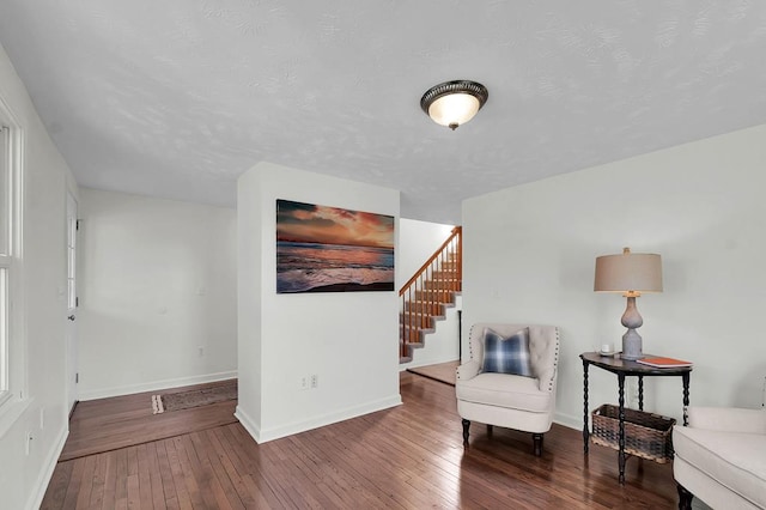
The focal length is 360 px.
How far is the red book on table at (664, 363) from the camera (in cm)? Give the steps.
Edge pixels: (636, 362), (691, 362)
Physical span ≈ 36.3 cm
Span in pixels = 691 − 636 = 55 px
Distance from the camera = focal length × physical span ÷ span in pixels = 360 × 36.3 ÷ 55 = 237.6 cm
